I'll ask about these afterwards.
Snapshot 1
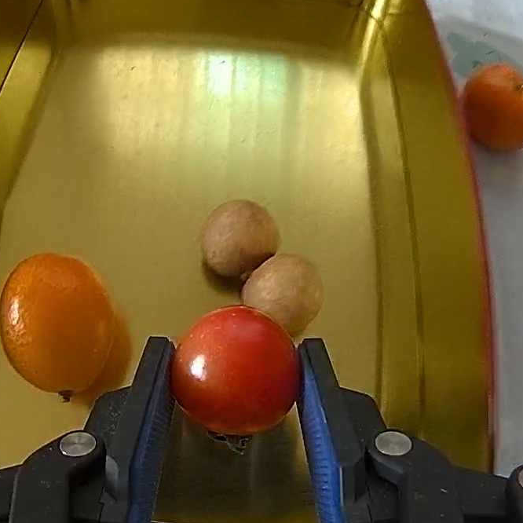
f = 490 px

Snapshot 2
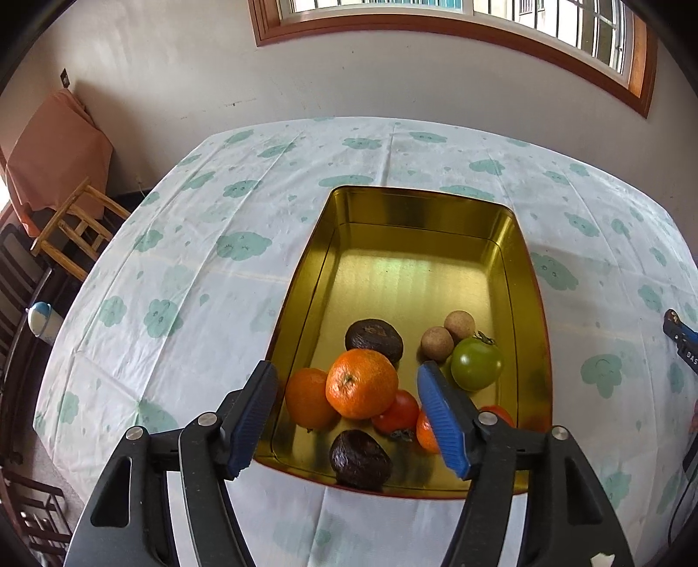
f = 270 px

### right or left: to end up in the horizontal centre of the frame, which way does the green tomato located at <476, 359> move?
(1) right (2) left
(2)

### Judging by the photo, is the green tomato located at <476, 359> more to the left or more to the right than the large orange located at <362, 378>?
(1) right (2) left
(1)

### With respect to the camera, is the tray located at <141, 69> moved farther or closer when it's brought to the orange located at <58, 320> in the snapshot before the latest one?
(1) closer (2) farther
(1)

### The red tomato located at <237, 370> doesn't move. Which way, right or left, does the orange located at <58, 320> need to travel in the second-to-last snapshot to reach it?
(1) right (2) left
(1)

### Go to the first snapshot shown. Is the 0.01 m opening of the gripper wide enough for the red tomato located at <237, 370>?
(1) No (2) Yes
(1)

